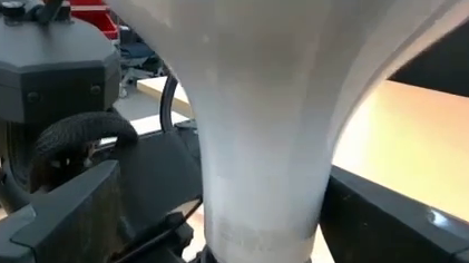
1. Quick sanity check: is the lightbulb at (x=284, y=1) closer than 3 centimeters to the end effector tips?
No
